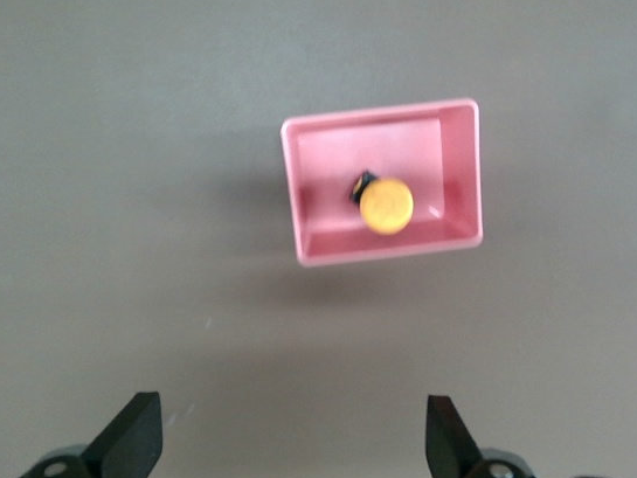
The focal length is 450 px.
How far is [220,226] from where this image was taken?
0.41 m

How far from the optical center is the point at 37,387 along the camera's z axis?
44.0 cm

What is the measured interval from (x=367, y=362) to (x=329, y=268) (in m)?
0.10

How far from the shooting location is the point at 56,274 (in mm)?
415

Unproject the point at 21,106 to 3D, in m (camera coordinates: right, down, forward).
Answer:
(-0.249, -0.111, 0.383)

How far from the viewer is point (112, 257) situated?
41.4cm

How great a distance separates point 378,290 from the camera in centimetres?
42.9

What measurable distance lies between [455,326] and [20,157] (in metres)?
0.42

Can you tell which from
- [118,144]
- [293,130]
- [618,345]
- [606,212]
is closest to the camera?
[293,130]

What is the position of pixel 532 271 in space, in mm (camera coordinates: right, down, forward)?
(206, 32, 430)

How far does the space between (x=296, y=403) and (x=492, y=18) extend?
39.8cm

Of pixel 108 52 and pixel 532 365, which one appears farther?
pixel 532 365

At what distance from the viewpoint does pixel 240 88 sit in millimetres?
385

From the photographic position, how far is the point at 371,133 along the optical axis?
0.40 m

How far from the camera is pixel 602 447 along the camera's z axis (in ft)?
1.56

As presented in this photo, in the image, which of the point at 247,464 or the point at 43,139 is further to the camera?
the point at 247,464

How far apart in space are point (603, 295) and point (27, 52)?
56.5cm

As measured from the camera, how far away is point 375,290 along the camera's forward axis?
429 mm

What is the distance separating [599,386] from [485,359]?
129 millimetres

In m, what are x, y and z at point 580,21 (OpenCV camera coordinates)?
(0.224, -0.186, 0.380)

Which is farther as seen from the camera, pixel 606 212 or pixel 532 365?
pixel 532 365

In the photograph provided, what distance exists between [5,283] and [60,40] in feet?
0.73

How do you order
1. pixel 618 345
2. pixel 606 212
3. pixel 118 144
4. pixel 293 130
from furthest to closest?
pixel 618 345, pixel 606 212, pixel 118 144, pixel 293 130
